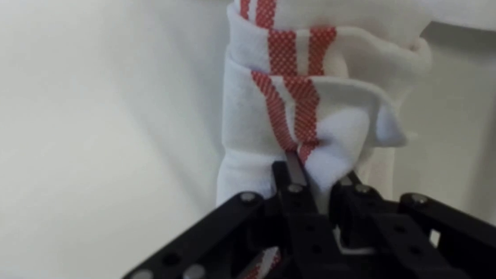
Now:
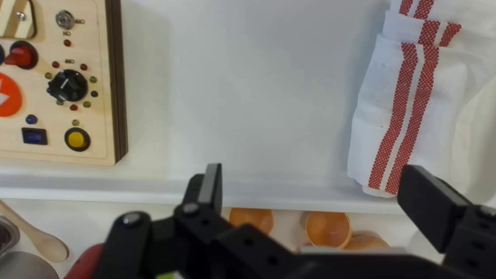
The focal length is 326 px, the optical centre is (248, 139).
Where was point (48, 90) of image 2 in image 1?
out of view
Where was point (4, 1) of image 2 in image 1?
out of view
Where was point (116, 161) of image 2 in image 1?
out of view
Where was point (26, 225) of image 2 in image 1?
out of view
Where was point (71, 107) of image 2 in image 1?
out of view
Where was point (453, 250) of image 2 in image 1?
on the gripper
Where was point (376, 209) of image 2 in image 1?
out of view
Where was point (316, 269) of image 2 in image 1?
on the gripper
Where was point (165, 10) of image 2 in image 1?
out of view
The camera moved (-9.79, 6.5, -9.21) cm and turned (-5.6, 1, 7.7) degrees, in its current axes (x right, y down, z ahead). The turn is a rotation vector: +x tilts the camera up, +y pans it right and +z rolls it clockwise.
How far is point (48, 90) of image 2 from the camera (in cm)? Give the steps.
Same point in image 1: out of view, so can't triangulate
Depth: about 27.0 cm
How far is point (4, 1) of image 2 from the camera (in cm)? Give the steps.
Same point in image 1: out of view, so can't triangulate
Depth: about 24.6 cm
